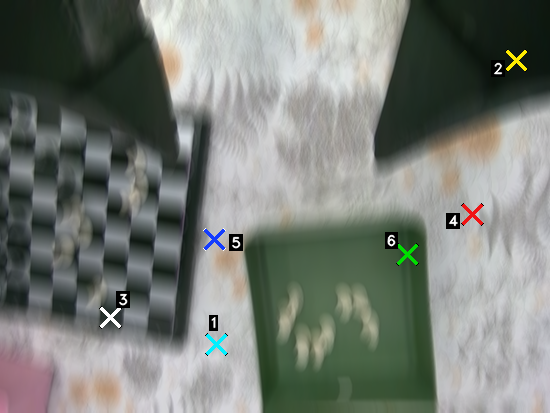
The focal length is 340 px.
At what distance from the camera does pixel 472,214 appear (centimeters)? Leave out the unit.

37.7

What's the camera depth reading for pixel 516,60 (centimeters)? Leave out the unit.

6.3

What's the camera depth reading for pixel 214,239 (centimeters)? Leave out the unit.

40.8

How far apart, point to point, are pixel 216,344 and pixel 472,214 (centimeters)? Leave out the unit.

34.5

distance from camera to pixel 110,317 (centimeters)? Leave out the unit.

41.6

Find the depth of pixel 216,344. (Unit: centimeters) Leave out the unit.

42.5

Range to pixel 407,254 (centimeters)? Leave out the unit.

38.4

